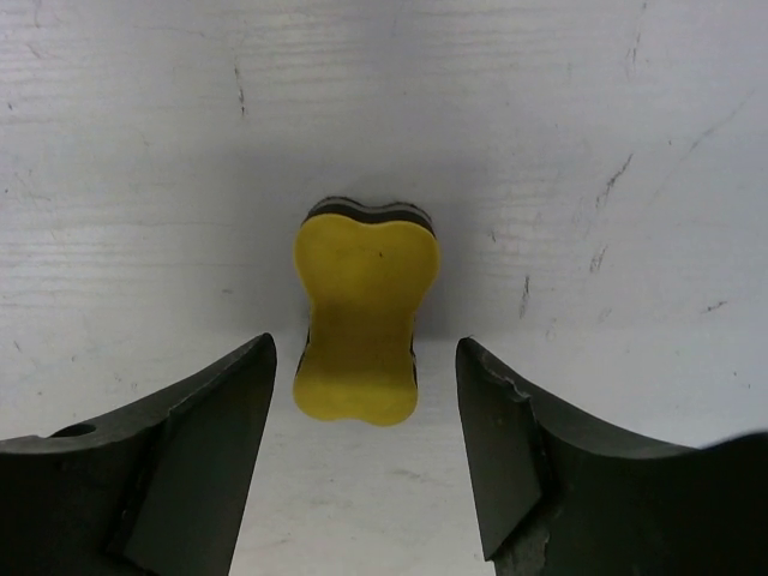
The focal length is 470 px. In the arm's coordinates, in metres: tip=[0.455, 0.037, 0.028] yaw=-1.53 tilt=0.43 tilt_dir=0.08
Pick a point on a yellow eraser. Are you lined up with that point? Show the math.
Yellow eraser: at (366, 261)
Going straight down, the gripper lands at: (364, 347)
Gap right in the picture ≈ 0.001 m
Gap up in the picture ≈ 0.032 m
Picture right, in the arm's axes = (cos(yaw), sin(yaw)) = (cos(-1.53), sin(-1.53)) = (0.041, -0.999)
Picture up, in the arm's axes = (-sin(yaw), cos(yaw)) = (0.999, 0.041)
Move = gap right · picture right + gap up · picture up = 0.001 · (0.041, -0.999) + 0.032 · (0.999, 0.041) = (0.032, 0.000) m
Goal = tip + move = (0.455, 0.037) + (0.032, 0.000) = (0.487, 0.037) m
Distance to move = √(0.032² + 0.000²) = 0.032 m
Lined up (within 0.02 m)? 0.032 ≥ 0.02, so no
